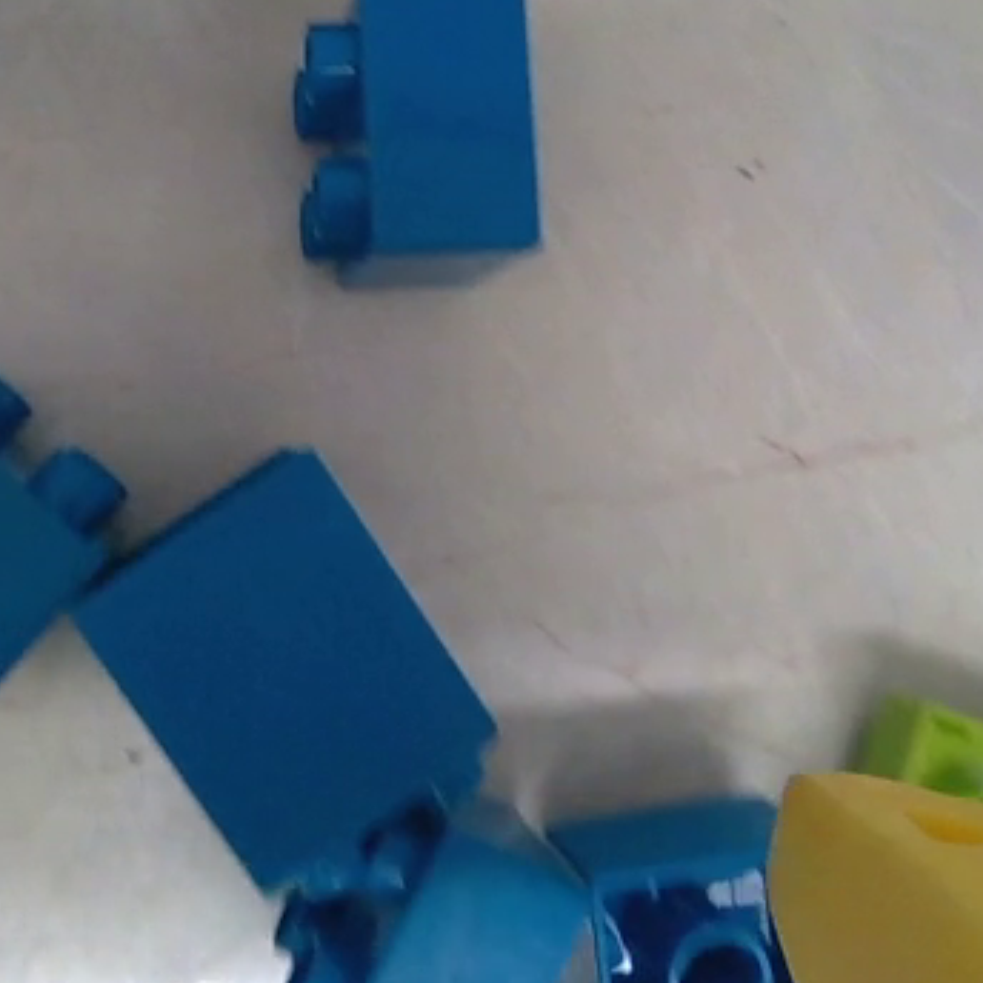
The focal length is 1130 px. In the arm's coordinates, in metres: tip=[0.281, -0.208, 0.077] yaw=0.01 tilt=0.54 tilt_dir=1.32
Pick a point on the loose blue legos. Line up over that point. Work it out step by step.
Loose blue legos: at (290, 670)
Where the gripper would land: (293, 757)
Offset right in the picture ~ -0.001 m
Offset up in the picture ~ 0.010 m
Picture right, in the arm's axes = (cos(yaw), sin(yaw)) = (cos(0.01), sin(0.01)) = (1.000, 0.010)
Picture up, in the arm's axes = (-sin(yaw), cos(yaw)) = (-0.010, 1.000)
Move = offset right * picture right + offset up * picture up = -0.001 * (1.000, 0.010) + 0.010 * (-0.010, 1.000) = (-0.001, 0.010) m
New position = tip + move = (0.281, -0.208) + (-0.001, 0.010) = (0.280, -0.198) m
Length of the move = sqrt((-0.001)**2 + 0.010**2) = 0.010 m
Lined up to begin with (within 0.02 m)? 0.010 < 0.02, so yes
